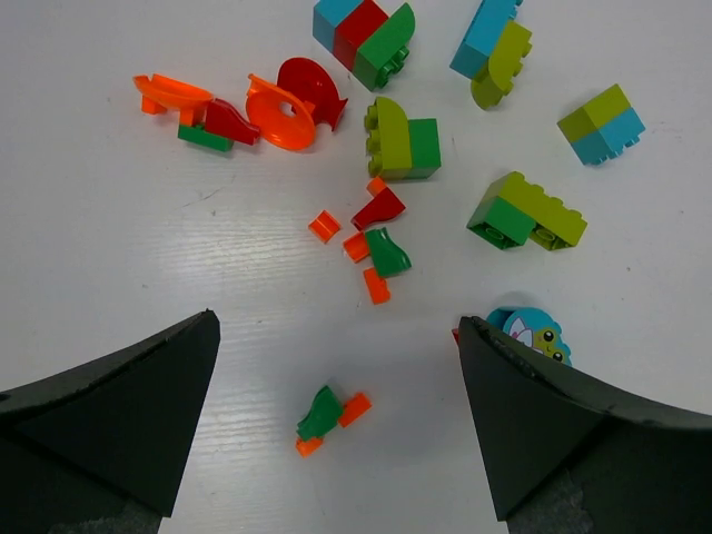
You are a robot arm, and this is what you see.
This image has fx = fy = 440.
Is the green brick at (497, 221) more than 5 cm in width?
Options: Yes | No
No
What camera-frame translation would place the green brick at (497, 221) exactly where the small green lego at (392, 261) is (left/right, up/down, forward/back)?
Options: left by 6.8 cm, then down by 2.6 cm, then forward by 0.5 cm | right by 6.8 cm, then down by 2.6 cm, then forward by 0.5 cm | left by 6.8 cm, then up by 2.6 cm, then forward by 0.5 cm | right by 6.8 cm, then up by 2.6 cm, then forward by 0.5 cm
left by 6.8 cm, then down by 2.6 cm, then forward by 0.5 cm
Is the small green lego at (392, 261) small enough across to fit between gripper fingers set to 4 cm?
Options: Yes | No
Yes
